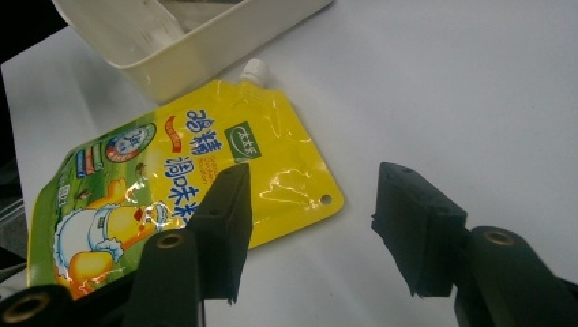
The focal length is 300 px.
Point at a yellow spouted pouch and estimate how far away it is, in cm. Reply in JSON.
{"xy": [169, 179], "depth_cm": 19.6}
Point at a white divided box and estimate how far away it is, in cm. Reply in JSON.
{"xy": [206, 47], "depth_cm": 24.0}
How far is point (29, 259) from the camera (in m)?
0.193
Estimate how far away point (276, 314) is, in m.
0.158
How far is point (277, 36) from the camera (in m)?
0.286
